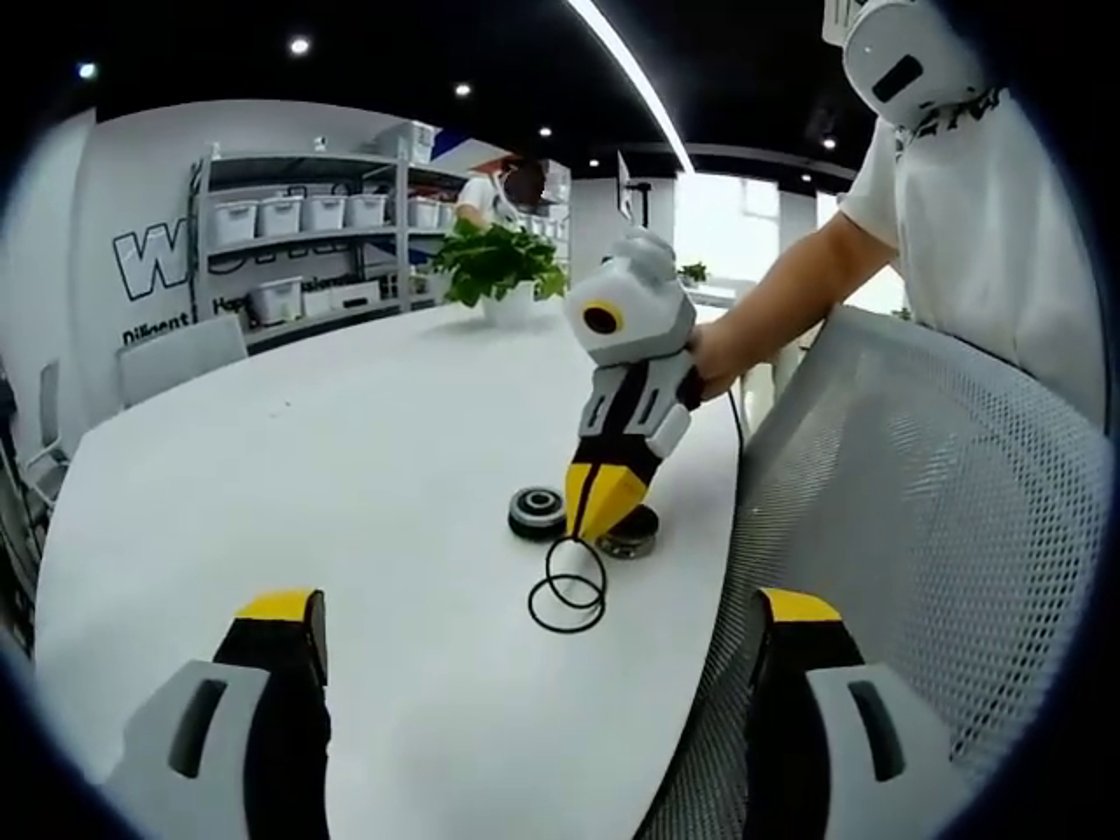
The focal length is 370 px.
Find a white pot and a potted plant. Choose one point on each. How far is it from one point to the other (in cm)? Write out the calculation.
White pot: pixel (511, 310), depth ≈ 92.0 cm
Potted plant: pixel (697, 270), depth ≈ 397.5 cm
Gap across the image ≈ 241.4 cm
Depth gap = 397.5 - 92.0 = 305.5 cm
Distance = √(gap across the image² + depth gap²) = √(241.4² + 305.5²) = 389.4 cm
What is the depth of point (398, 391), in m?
0.52
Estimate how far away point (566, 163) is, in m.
4.23
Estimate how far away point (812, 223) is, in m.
3.60
